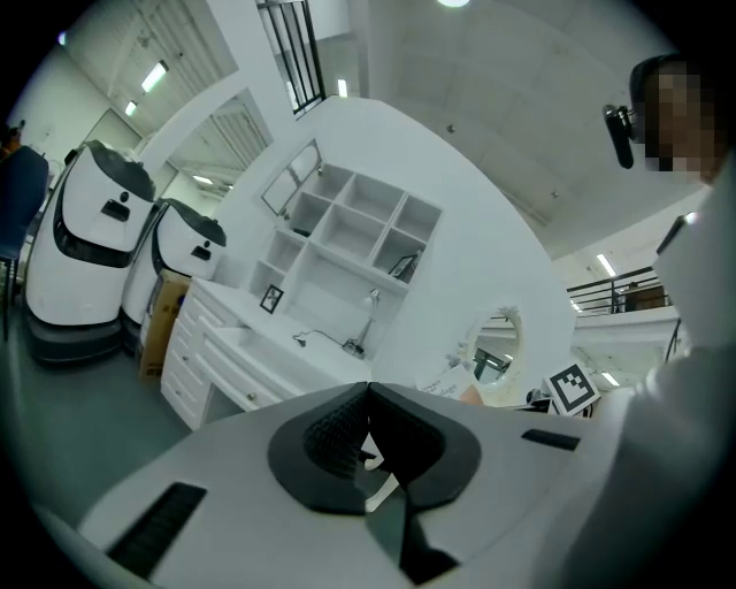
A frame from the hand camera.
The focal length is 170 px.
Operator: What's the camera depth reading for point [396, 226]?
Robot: Around 3.9 ft.
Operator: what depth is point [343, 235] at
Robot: Around 4.1 ft.
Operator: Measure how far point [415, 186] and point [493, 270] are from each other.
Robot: Around 3.2 ft.
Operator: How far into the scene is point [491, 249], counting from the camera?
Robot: Around 4.0 ft.
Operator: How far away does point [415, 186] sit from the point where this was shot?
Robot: Around 4.4 ft.
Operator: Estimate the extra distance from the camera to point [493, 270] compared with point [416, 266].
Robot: Around 0.6 ft.
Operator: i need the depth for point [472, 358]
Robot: Around 3.5 ft.
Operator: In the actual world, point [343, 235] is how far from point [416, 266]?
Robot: Around 2.0 ft.
